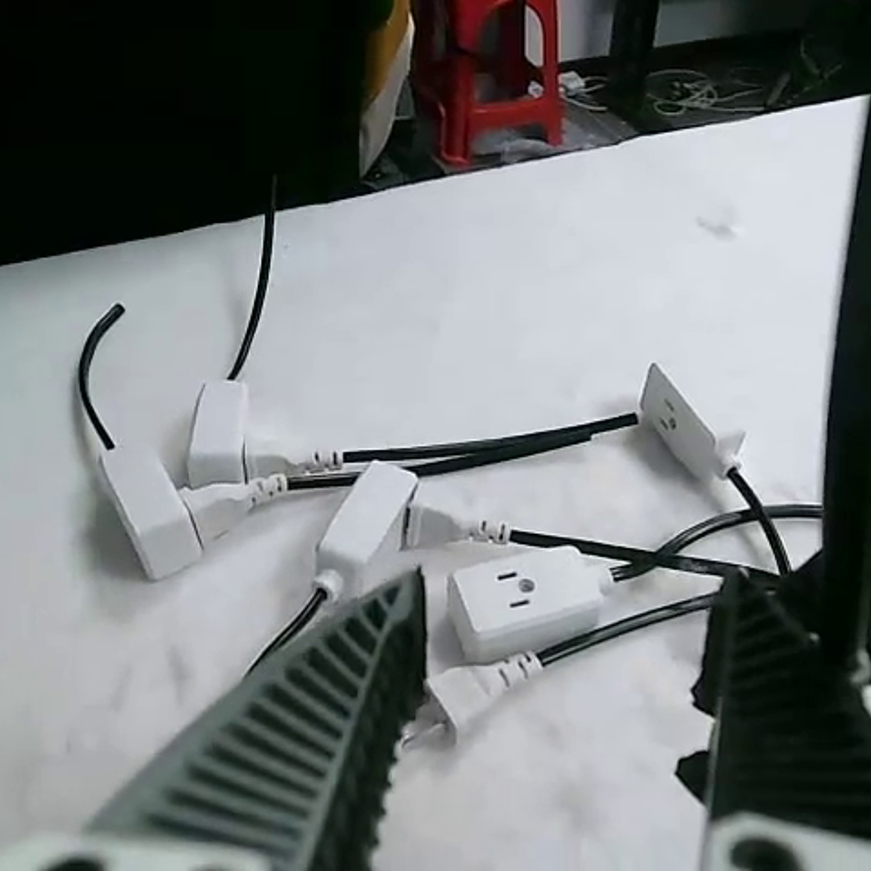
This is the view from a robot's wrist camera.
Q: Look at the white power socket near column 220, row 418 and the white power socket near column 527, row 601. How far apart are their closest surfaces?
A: around 0.093 m
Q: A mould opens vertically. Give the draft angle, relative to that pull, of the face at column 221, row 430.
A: around 84 deg
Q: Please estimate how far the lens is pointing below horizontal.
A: around 45 deg
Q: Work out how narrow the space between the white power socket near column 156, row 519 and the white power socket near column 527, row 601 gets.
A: around 0.095 m
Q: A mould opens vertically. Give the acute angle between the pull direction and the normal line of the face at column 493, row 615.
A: around 3 deg
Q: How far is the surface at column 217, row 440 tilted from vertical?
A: around 85 deg
